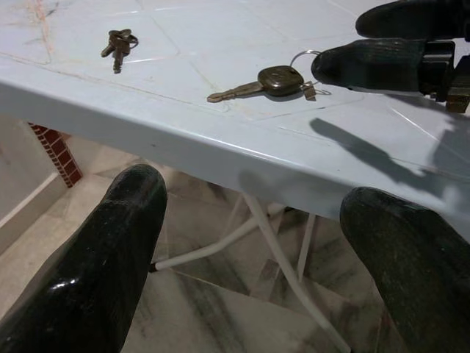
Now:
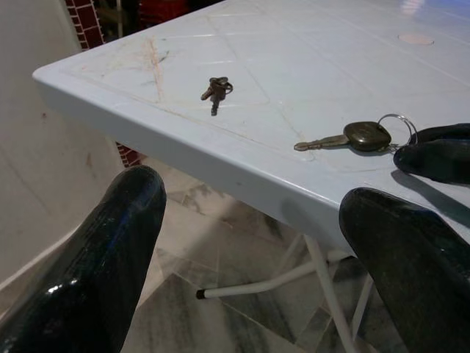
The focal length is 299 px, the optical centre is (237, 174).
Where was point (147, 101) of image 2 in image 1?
[34, 63]
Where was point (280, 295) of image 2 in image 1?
[231, 254]
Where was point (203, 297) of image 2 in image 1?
[154, 270]
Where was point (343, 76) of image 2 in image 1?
[257, 22]
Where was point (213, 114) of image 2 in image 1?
[116, 71]
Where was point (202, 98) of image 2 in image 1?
[102, 54]
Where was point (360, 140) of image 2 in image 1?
[274, 85]
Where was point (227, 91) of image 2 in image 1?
[131, 45]
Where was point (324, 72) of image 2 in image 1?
[238, 19]
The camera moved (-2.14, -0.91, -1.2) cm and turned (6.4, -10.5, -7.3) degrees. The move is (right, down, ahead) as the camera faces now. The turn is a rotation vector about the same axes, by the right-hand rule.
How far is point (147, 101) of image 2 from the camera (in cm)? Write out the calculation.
Same point in image 1: (34, 63)
Lens distortion: small
Corrected for the turn = (34, 63) rotated by (-6.4, 10.5, 7.3) degrees = (122, 90)
Parallax in x = 122 − 147 = -25 px
Pixels from centre = 122 − 237 = -115 px
Depth = (focal length × move right − pixels from centre × move ahead) / parallax = (299 × (-2.14) − (-115) × (-1.2)) / (-25) = (-639.86 − 138) / (-25) = -777.86 / (-25) = 31.1 cm
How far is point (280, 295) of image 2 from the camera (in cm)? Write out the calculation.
Same point in image 1: (231, 254)
Lens distortion: small
Corrected for the turn = (231, 254) rotated by (-6.4, 10.5, 7.3) degrees = (274, 294)
Parallax in x = 274 − 280 = -6 px, too small to triangulate
Depth by eye ≈ 88.9 cm
